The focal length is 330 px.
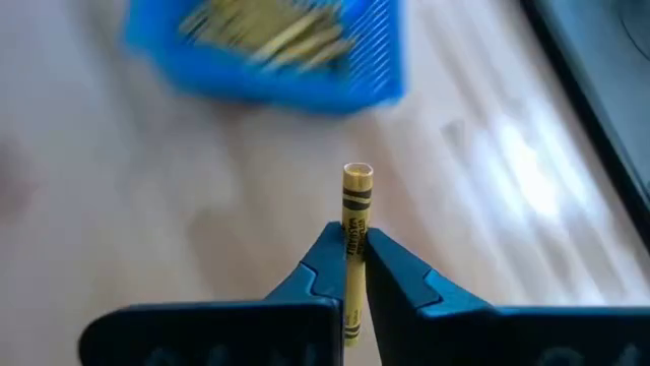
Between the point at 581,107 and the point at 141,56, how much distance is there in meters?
0.426

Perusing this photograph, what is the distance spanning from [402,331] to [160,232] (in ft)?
0.557

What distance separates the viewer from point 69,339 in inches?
6.59

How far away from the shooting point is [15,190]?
17.2cm

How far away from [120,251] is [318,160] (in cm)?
13.4

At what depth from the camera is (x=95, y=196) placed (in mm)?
185

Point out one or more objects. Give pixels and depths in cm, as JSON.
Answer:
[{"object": "yellow crayon", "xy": [355, 207], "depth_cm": 9.6}]

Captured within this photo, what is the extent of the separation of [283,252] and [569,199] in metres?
0.295

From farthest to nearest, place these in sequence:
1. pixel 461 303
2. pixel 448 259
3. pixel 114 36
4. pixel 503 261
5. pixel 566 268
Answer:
1. pixel 566 268
2. pixel 503 261
3. pixel 448 259
4. pixel 114 36
5. pixel 461 303

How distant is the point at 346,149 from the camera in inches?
9.83

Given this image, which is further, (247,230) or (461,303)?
(247,230)

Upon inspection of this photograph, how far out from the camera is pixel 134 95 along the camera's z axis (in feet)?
0.668

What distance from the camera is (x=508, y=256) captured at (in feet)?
0.934

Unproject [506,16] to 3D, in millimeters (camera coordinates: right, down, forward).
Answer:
(192, -182, 357)

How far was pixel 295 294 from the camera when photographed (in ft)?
0.204

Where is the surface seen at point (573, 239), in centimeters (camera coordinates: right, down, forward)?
(23.7, 5.4, 31.9)

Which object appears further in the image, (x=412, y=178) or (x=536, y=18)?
(x=536, y=18)

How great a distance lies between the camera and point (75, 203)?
0.593ft
